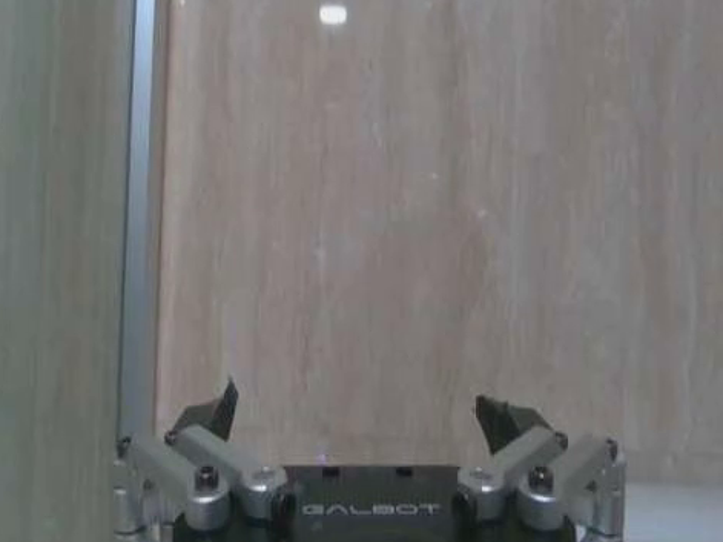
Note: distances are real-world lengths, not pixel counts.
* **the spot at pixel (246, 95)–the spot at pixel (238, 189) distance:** 82 mm
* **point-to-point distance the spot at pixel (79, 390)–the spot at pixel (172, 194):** 186 mm
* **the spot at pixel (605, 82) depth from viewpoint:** 590 mm
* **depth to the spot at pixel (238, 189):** 550 mm
